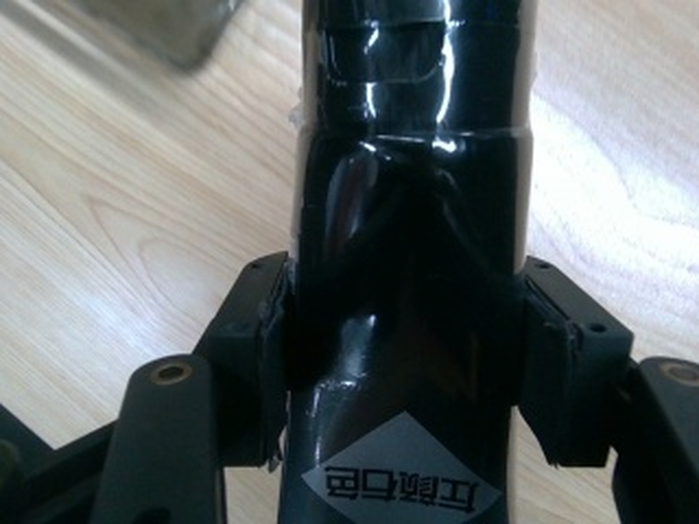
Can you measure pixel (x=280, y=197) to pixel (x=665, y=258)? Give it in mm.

143 mm

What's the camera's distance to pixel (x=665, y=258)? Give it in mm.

168 mm

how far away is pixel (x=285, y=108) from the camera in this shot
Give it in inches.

7.2 in

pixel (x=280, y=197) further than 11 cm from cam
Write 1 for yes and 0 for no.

1

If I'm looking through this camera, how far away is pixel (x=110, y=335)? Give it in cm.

20.2 cm

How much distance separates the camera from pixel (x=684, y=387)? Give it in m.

0.062 m

